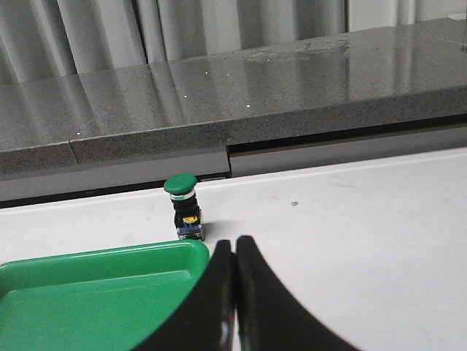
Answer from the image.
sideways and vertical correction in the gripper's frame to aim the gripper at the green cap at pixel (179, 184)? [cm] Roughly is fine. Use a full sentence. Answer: To center the green cap at pixel (179, 184) on the tool axis, the gripper moves 6 cm left and 9 cm down.
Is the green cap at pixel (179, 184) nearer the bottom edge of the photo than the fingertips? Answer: No.
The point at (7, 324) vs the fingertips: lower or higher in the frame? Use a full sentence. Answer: In the frame, the point at (7, 324) appears lower than the fingertips.
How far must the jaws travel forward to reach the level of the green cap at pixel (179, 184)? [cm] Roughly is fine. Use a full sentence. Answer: The forward distance from the fingertips along the approach axis to the green cap at pixel (179, 184) is 27 cm.
